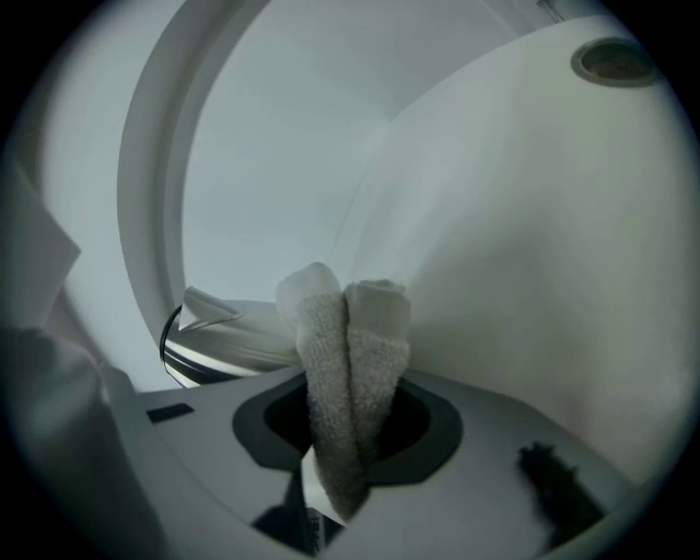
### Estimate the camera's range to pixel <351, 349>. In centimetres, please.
7.3

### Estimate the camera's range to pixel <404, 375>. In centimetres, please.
7.6

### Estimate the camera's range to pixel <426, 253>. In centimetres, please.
13.8

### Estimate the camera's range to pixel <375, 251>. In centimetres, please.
22.9

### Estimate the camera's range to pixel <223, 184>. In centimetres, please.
37.2

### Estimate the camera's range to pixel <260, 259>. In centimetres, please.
51.4

